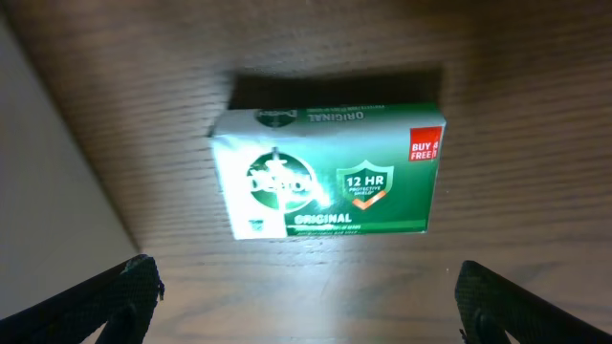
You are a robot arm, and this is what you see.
> Next: the spot at <423, 55> or the spot at <530, 180>, which is closer to the camera?
spot at <423, 55>
> does the spot at <499, 280> sit further than 5 cm away from the lens
(yes/no)
Yes
> Which one is more in the foreground, the spot at <144, 200> or the spot at <318, 141>?
spot at <318, 141>
> Guess how far the spot at <327, 170> is from the lens. In cm, please. Digits only.
11.7
> Could you estimate how far the spot at <492, 189> is from the camera, in cm? Digits only.
15.4
> What's the as-the-crow-flies distance from the spot at <144, 200> to the spot at <318, 141>, in cm? Digits only.
10.7
